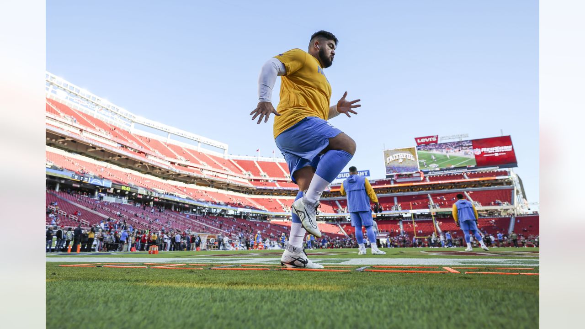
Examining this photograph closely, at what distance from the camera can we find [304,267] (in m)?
2.73

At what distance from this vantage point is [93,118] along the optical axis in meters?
33.8

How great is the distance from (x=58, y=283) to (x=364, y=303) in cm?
156

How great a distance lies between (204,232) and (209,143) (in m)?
24.0

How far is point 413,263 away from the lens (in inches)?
127

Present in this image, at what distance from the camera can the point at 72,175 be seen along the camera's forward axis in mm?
23156

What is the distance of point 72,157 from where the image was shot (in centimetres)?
2711

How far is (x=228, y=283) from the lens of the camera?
65.1 inches

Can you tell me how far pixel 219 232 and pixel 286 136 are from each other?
1072 inches

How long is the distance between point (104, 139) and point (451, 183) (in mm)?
37918

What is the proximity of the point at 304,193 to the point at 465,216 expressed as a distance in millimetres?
8061

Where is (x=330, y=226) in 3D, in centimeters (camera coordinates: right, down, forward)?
(438, 720, 3756)

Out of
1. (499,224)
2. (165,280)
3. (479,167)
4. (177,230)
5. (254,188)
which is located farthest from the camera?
(254,188)

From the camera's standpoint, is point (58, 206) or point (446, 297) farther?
point (58, 206)

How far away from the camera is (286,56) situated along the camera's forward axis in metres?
2.53

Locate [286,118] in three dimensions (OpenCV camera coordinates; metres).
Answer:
(-0.05, -0.36, 2.57)

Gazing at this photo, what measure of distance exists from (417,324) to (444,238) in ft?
93.4

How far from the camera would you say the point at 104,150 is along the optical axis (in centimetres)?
3077

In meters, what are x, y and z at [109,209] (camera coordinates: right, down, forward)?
(-12.93, 3.15, 22.83)

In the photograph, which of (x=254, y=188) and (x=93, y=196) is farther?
(x=254, y=188)

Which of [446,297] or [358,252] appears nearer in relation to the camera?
[446,297]

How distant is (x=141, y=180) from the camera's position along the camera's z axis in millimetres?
31516

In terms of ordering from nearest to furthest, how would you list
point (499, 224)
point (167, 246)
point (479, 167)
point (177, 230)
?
point (167, 246)
point (177, 230)
point (499, 224)
point (479, 167)
